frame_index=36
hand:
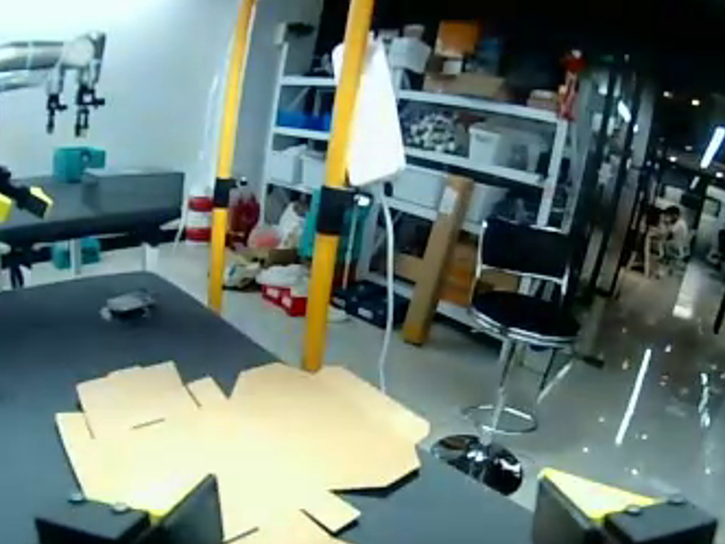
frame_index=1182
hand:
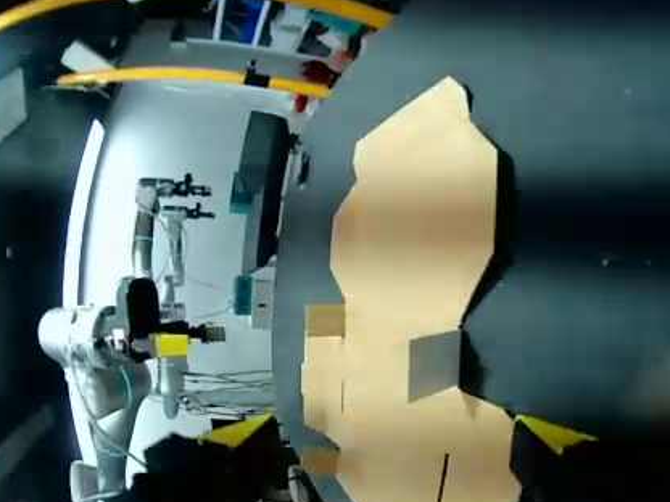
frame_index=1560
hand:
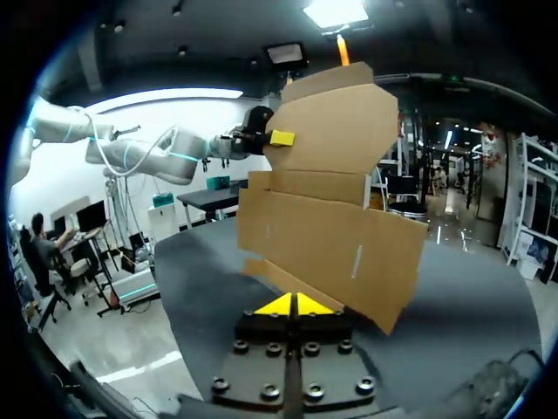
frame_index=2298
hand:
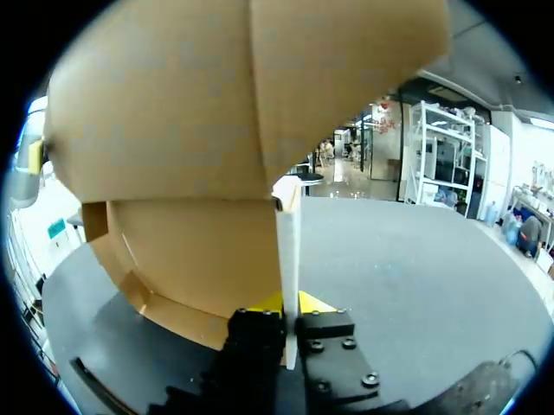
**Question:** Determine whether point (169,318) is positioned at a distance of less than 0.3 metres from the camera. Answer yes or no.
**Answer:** yes

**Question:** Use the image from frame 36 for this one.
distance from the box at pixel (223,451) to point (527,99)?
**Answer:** Roughly 2.45 metres.

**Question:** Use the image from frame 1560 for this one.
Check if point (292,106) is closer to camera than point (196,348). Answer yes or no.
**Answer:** no

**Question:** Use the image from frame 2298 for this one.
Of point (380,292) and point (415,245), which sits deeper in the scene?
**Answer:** Looks like point (415,245).

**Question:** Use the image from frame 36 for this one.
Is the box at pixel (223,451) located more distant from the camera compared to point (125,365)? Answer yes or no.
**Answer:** no

